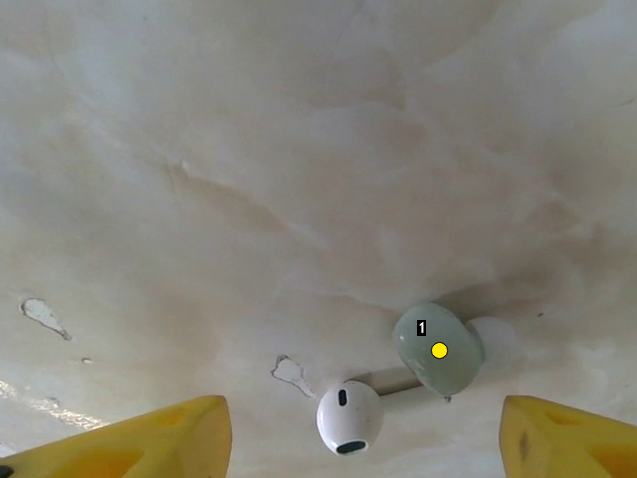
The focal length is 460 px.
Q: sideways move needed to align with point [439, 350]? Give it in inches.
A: Should be 0.6 inches right.
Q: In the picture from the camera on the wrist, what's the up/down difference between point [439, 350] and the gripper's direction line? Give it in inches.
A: 0.6 inches up relative to the gripper axis.
